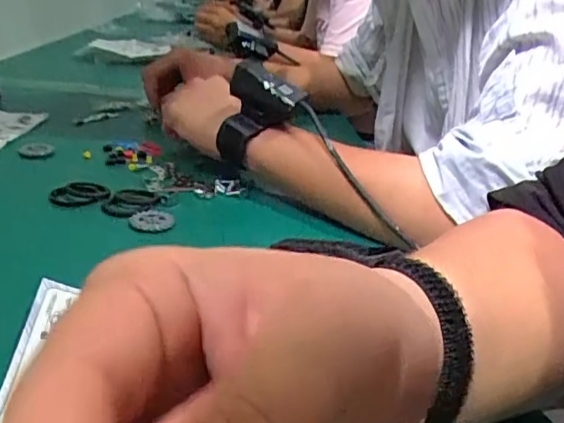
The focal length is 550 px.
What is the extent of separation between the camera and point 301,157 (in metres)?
0.47

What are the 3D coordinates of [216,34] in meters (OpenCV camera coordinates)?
(-0.140, -0.381, 1.173)

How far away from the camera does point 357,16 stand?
3.382 feet

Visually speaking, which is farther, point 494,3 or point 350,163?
point 494,3

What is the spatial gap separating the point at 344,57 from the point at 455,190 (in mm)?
498

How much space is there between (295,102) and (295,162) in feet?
0.17

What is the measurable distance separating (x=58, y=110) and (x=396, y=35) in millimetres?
443

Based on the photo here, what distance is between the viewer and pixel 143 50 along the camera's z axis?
111.9 centimetres

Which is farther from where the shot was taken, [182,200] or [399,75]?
[399,75]

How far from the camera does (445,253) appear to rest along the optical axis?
0.933ft

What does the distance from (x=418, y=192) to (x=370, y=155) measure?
0.05 metres

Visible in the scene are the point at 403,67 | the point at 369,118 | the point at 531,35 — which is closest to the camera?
the point at 531,35

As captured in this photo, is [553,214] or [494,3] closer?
[553,214]

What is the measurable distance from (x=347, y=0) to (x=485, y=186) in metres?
0.75

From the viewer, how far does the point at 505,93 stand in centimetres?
39.3

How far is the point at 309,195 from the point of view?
47.7cm

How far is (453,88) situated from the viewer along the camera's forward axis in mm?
570

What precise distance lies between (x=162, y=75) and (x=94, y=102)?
0.335 ft

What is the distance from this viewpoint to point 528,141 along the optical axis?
0.38 metres

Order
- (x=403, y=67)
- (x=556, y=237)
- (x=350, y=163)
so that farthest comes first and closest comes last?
(x=403, y=67)
(x=350, y=163)
(x=556, y=237)

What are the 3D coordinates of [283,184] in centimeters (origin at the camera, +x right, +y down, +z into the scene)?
(0.2, -2.4, 48.4)

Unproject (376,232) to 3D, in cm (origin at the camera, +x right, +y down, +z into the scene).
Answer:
(7.8, 1.8, 45.3)

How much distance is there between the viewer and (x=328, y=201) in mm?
473
